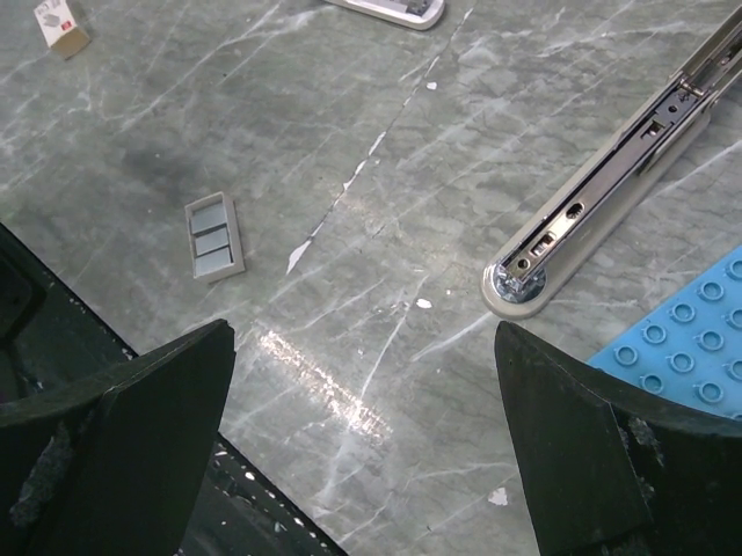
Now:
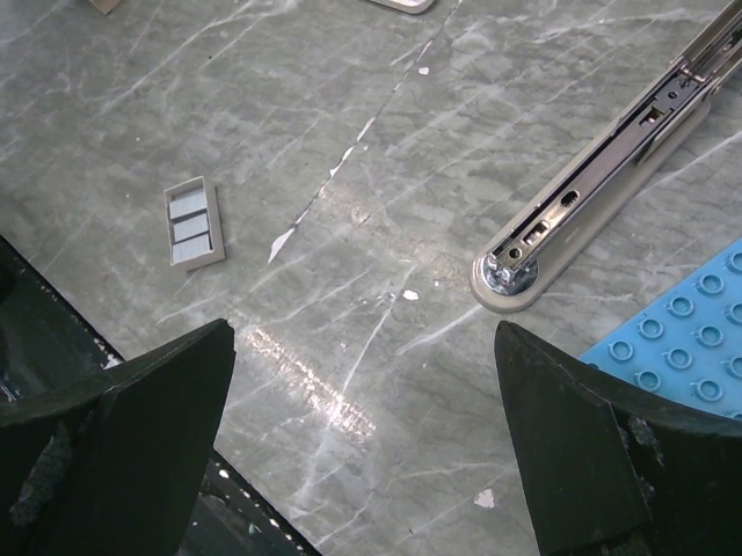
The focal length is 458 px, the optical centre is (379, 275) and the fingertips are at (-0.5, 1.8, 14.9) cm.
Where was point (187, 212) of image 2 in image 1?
[208, 227]
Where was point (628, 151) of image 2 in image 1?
[631, 163]
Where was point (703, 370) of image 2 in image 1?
[704, 373]
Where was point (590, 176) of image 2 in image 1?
[594, 188]
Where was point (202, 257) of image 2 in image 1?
[223, 270]
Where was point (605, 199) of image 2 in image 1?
[609, 210]
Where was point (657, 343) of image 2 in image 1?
[661, 348]
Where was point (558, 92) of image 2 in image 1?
[562, 104]
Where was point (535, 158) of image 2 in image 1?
[541, 169]
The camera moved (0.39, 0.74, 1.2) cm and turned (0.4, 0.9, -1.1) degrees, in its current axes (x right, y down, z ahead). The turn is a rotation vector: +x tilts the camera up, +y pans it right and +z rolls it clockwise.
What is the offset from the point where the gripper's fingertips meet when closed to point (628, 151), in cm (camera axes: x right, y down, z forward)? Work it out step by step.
Match in image 1: (631, 163)
Lens distortion: small
Without the rotation = (631, 163) rotated by (-0.4, -0.9, 1.1) degrees = (623, 172)
Parallax in y = 172 - 151 = 21 px
Pixels from centre = 172 - 275 = -103 px
Depth = (focal length × move down - pixels from centre × move ahead) / parallax = (458 × 0.74 - (-103) × 1.2) / 21 = (338.92 - (-123.6)) / 21 = 462.52 / 21 = 22.0 cm
Right of the camera = (x - centre x) × depth / focal length = (628 - 379) × 22.0 / 458 = 12.0 cm
Down from the camera = (y - centre y) × depth / focal length = (151 - 275) × 22.0 / 458 = -6.0 cm
Offset = (right, down, depth) - fingertips = (12.0, -6.0, 22.0) - (-0.5, 1.8, 14.9) = (12.5, -7.8, 7.1) cm
Between the fingers? no
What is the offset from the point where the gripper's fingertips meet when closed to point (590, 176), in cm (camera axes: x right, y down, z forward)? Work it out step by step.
Match in image 1: (594, 188)
Lens distortion: small
Without the rotation = (594, 188) rotated by (-0.4, -0.9, 1.1) degrees = (587, 196)
Parallax in y = 196 - 176 = 20 px
Pixels from centre = 196 - 275 = -79 px
Depth = (focal length × move down - pixels from centre × move ahead) / parallax = (458 × 0.74 - (-79) × 1.2) / 20 = (338.92 - (-94.8)) / 20 = 433.72 / 20 = 21.7 cm
Right of the camera = (x - centre x) × depth / focal length = (590 - 379) × 21.7 / 458 = 10.0 cm
Down from the camera = (y - centre y) × depth / focal length = (176 - 275) × 21.7 / 458 = -4.7 cm
Offset = (right, down, depth) - fingertips = (10.0, -4.7, 21.7) - (-0.5, 1.8, 14.9) = (10.5, -6.5, 6.8) cm
Between the fingers? no
